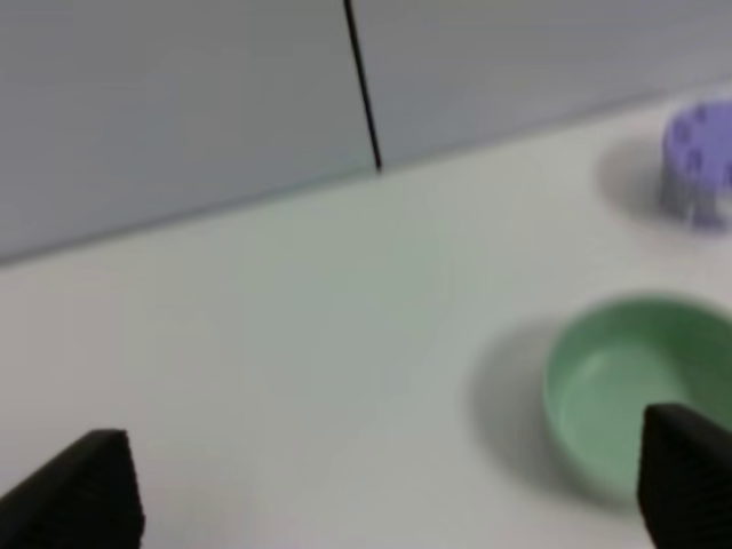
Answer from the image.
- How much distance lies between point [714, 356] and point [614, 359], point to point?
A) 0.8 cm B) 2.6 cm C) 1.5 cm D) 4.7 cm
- D
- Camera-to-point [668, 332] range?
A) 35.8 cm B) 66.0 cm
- A
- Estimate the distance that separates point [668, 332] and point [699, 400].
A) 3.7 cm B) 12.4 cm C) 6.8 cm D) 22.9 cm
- A
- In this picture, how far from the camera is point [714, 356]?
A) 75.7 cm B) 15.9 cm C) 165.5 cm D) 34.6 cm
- D
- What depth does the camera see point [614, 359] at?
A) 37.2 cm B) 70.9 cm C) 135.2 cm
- A
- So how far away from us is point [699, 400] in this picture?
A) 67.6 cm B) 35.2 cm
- B
